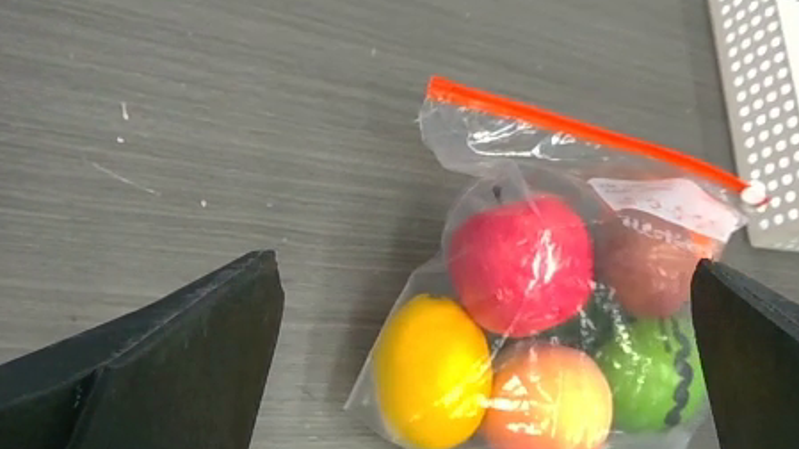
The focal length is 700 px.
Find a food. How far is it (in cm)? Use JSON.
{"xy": [520, 262], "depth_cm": 35.1}
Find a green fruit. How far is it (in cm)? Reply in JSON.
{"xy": [653, 373], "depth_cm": 40.7}
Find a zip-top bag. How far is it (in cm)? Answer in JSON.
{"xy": [548, 294], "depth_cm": 35.7}
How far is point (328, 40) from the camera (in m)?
0.463
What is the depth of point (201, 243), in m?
0.386
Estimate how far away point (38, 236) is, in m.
0.349
